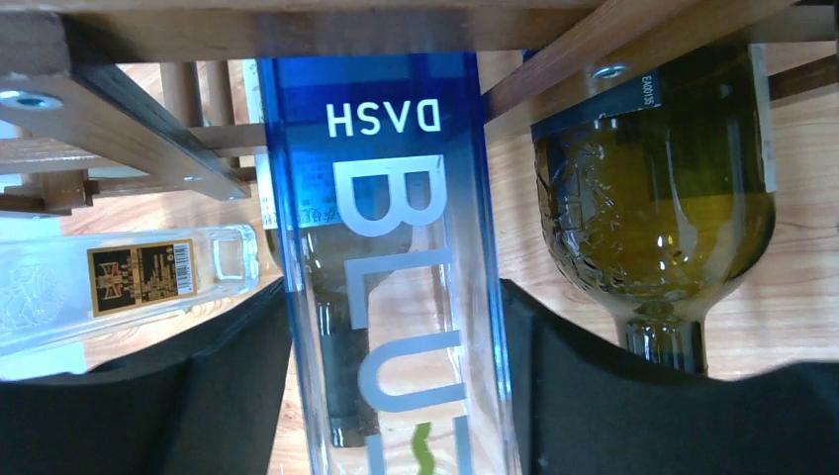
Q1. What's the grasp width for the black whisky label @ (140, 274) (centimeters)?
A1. It's about 4.2 centimeters across.

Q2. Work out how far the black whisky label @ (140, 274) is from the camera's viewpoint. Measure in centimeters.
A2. The black whisky label @ (140, 274) sits about 30.0 centimeters away.

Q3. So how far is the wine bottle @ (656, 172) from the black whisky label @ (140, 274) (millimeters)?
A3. I'd say 322 millimeters.

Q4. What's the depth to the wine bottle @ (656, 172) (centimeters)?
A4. 12.5 centimeters, roughly.

